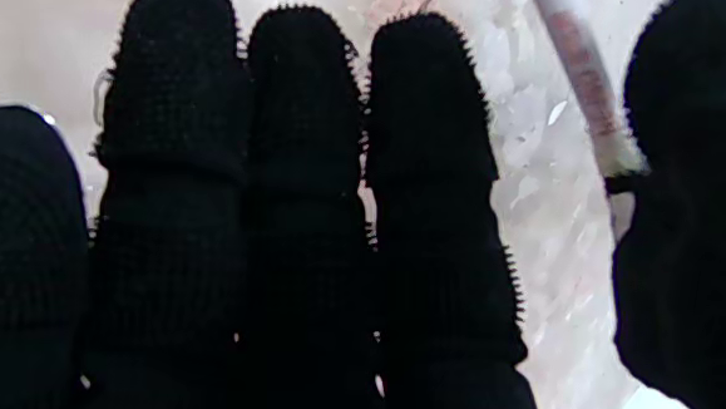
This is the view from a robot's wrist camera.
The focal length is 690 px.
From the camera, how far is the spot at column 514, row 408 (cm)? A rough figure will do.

10 cm

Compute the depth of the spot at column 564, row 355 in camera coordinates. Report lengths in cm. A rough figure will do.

48 cm

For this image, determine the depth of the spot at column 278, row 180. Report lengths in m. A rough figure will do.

0.10 m

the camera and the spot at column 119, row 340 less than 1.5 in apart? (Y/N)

N

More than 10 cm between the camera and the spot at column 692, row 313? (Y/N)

N

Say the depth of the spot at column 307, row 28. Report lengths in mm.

108 mm

